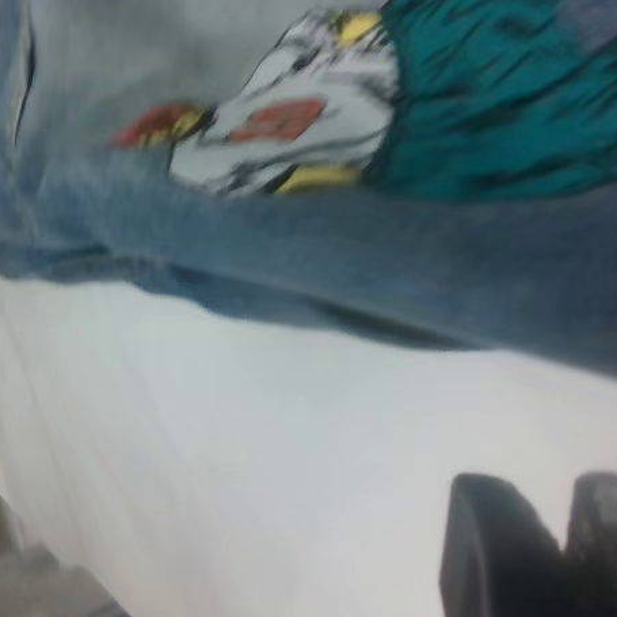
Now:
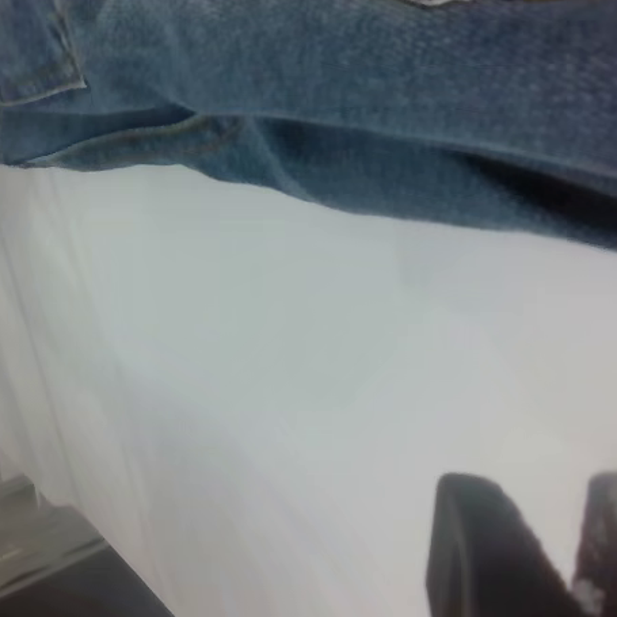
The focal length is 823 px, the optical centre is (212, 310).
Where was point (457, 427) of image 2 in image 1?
[378, 480]
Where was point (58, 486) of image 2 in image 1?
[68, 548]
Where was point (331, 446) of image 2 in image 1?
[287, 501]
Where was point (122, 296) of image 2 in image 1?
[110, 371]
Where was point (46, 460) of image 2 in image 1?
[56, 524]
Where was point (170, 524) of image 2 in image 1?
[165, 579]
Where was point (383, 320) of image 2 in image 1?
[314, 390]
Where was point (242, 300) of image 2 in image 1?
[206, 374]
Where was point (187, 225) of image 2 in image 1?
[158, 310]
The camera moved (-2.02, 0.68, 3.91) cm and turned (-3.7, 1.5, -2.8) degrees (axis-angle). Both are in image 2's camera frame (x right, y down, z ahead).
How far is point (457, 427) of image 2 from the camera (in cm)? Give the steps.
Same point in image 1: (378, 480)
Lens distortion: small
With the camera's turn undone = (378, 480) rotated by (3.7, -1.5, 2.8) degrees = (347, 432)
Shift in x = 347 - 457 = -110 px
Pixels from centre = 347 - 212 = 135 px
Depth = (focal length · move right - pixels from centre · move ahead) / shift = (823 · (-2.02) - 135 · 3.91) / (-110) = (-1662.46 - 527.85) / (-110) = -2190.31 / (-110) = 19.9 cm
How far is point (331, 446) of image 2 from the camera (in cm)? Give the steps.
Same point in image 1: (287, 501)
Lens distortion: small
With the camera's turn undone = (287, 501) rotated by (3.7, -1.5, 2.8) degrees = (257, 448)
Shift in x = 257 - 331 = -74 px
Pixels from centre = 257 - 212 = 45 px
Depth = (focal length · move right - pixels from centre · move ahead) / shift = (823 · (-2.02) - 45 · 3.91) / (-74) = (-1662.46 - 175.95) / (-74) = -1838.41 / (-74) = 24.8 cm
